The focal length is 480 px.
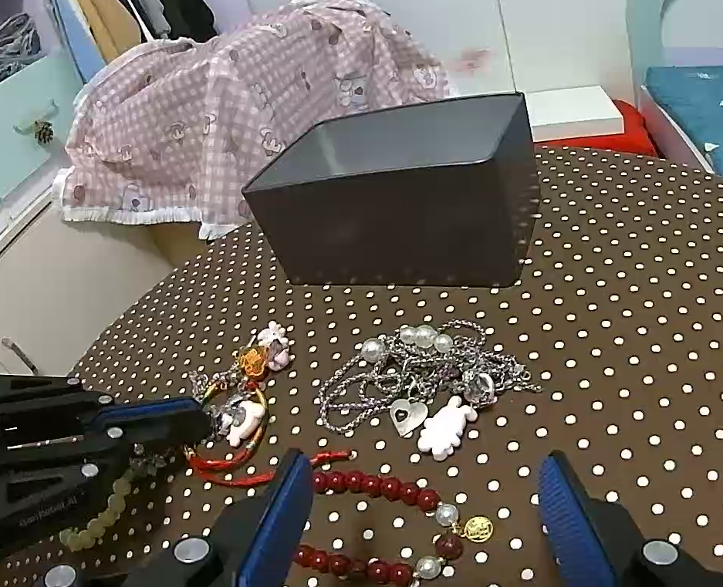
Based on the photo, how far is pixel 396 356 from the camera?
0.20m

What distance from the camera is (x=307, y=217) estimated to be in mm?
248

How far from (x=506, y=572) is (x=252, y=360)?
158 millimetres

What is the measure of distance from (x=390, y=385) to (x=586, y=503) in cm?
12.4

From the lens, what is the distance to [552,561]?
4.77 inches

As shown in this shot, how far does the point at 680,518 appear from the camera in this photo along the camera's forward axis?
112 millimetres

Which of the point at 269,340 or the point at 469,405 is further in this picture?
the point at 269,340

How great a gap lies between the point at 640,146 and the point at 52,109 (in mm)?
1435

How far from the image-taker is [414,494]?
15.5 cm

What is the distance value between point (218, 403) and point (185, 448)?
0.03m

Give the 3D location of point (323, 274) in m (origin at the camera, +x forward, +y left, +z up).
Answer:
(0.274, 0.022, 0.011)

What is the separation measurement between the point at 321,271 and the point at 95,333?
86.0 cm

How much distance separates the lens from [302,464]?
110 millimetres

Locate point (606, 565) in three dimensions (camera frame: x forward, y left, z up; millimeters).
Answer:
(64, -41, -47)

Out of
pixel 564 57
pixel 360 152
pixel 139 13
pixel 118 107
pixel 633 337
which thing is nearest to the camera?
pixel 633 337

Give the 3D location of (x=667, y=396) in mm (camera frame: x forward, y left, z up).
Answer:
(147, -113, -36)

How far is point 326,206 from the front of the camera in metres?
0.24

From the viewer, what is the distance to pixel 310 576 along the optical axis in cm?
14.7

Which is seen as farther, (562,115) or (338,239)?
(562,115)

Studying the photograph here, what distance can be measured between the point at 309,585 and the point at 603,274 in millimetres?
188

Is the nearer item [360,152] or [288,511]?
[288,511]

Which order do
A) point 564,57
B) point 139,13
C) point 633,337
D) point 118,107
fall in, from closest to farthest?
point 633,337, point 118,107, point 139,13, point 564,57

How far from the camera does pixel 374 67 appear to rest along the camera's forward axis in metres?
1.07
